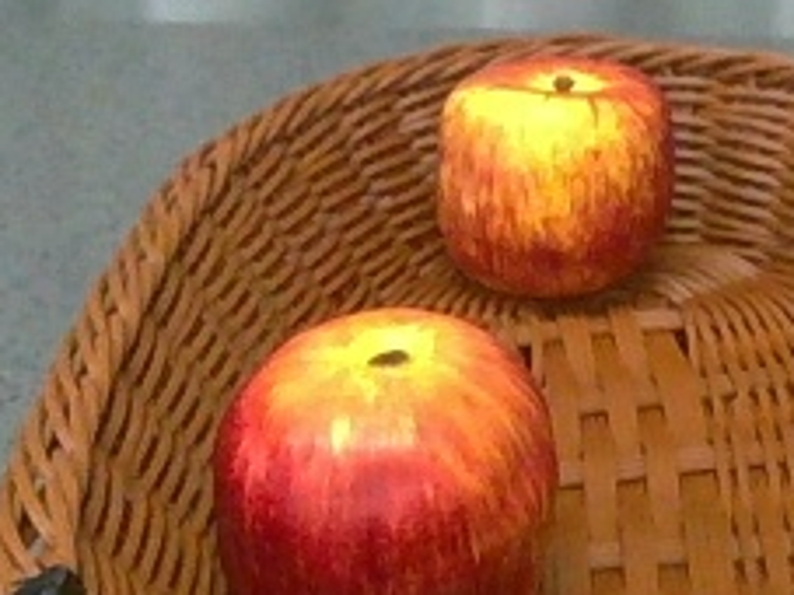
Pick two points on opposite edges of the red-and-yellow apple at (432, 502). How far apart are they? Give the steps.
Physical size ≈ 6.5 cm
Edges: (215, 502), (550, 502)
Apparent size = 550 - 215 = 335 px
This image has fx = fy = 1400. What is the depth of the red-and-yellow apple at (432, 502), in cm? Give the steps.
Distance = focal length * physical size / apparent size = 1400 * 6.5 / 335 = 27.2 cm
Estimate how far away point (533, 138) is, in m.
0.383
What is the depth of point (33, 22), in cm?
69.2
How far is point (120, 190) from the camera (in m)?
0.517
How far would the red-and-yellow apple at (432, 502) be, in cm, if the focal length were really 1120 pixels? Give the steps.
Distance = focal length * physical size / apparent size = 1120 * 6.5 / 335 = 21.7 cm
